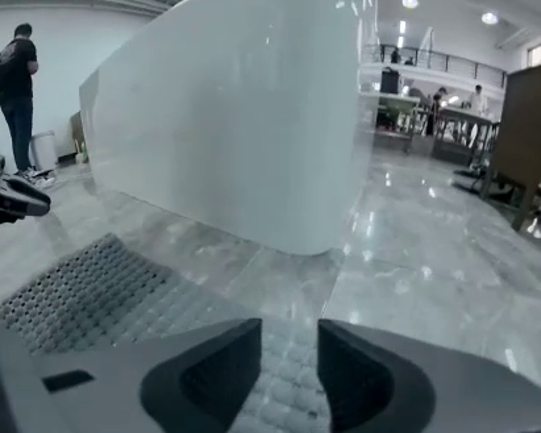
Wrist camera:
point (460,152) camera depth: 82.3 in
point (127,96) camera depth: 19.9 in
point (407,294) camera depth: 11.8 in
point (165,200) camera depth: 22.5 in
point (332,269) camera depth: 14.6 in
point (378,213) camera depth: 23.5 in
